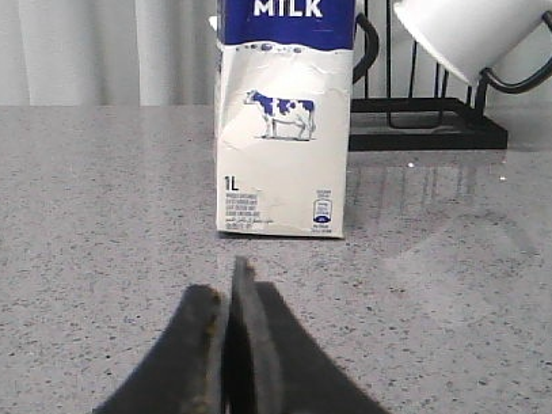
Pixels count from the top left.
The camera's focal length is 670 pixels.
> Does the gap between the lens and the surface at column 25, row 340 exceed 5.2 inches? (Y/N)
Y.
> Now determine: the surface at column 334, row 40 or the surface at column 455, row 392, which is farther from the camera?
The surface at column 334, row 40.
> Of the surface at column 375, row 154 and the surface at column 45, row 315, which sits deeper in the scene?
The surface at column 375, row 154.
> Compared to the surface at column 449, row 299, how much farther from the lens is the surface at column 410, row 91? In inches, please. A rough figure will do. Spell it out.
Thirteen inches.
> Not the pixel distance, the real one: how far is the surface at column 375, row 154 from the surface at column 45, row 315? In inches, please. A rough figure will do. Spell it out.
Thirteen inches.
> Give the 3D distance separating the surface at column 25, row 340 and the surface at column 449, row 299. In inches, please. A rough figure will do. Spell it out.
Eight inches.
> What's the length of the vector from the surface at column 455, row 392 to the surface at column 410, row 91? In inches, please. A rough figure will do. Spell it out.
Eighteen inches.
